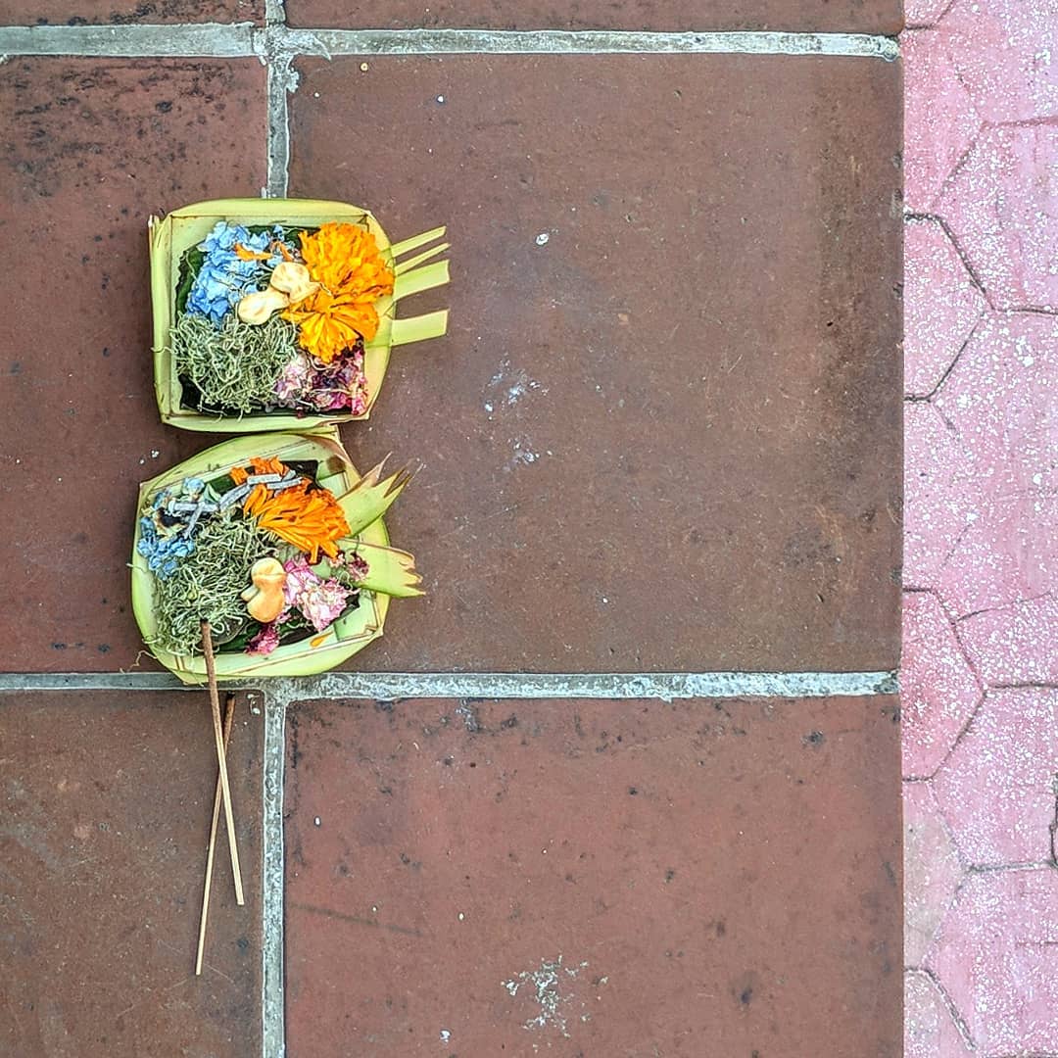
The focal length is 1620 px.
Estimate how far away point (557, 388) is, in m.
0.819
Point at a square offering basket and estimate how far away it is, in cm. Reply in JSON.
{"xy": [296, 218], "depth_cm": 78.0}
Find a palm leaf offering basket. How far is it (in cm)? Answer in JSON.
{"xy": [281, 312], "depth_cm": 76.4}
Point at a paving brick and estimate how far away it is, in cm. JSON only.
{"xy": [638, 356], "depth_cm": 82.0}
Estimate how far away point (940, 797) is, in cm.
86.9
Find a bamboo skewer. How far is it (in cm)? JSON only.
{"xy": [221, 758], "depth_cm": 79.7}
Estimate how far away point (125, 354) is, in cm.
80.8
